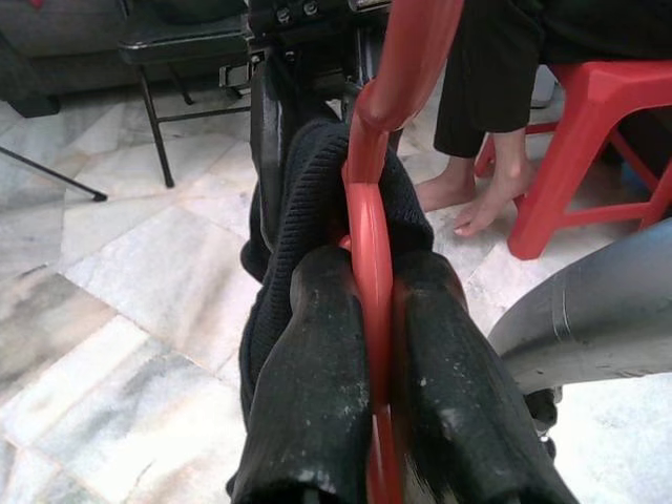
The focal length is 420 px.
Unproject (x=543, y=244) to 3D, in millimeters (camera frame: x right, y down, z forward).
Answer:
(476, -26, 964)

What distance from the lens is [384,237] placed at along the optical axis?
8.2cm

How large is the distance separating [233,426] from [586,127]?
2.792 feet

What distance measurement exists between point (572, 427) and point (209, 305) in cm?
77.9

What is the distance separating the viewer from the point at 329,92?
7.11 inches

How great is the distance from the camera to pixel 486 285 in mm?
958

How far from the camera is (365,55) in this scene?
0.537 feet

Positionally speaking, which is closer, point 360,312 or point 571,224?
point 360,312

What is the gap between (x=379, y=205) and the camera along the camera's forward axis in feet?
0.278

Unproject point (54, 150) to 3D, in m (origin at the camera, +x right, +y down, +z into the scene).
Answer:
(-0.888, -0.330, 1.311)

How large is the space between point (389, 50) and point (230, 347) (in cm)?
88.6

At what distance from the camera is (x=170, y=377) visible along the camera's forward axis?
0.854m

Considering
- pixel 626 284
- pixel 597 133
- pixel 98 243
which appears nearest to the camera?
pixel 626 284

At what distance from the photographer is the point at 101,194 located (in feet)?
3.777

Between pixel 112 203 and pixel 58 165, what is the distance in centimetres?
28.2

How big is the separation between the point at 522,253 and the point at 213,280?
731 mm

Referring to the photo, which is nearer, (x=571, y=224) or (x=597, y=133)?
(x=597, y=133)

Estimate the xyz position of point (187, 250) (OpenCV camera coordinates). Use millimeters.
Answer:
(-371, -12, 1046)

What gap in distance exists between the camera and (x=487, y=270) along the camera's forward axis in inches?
38.61

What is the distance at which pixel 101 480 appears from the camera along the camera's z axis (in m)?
0.744

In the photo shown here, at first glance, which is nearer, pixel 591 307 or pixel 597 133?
pixel 591 307

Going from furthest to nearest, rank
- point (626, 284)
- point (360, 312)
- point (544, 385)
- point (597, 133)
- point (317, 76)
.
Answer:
point (597, 133) → point (544, 385) → point (626, 284) → point (317, 76) → point (360, 312)

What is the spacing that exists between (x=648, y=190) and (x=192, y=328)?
1.213m
